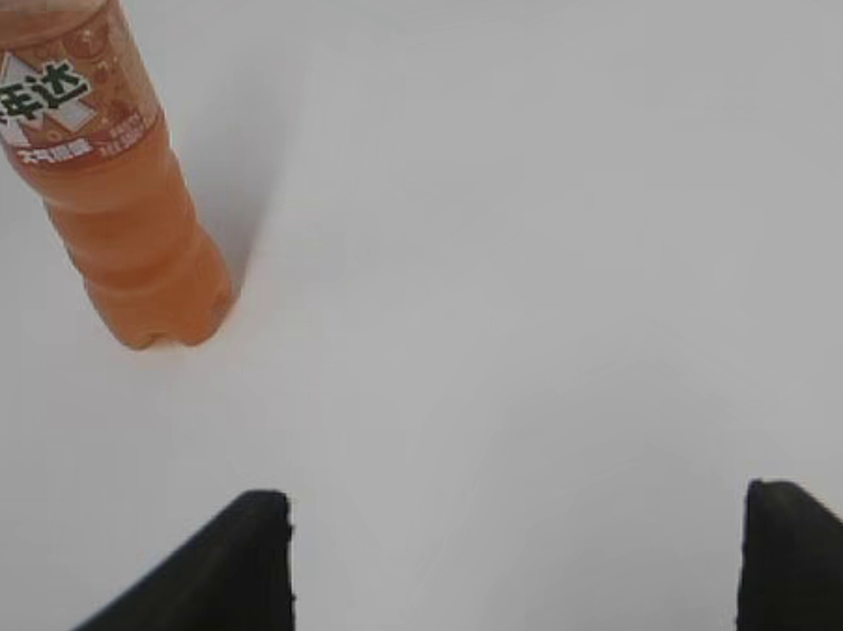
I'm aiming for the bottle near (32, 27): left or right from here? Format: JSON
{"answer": "left"}
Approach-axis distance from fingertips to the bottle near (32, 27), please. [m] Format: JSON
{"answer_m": 0.248}
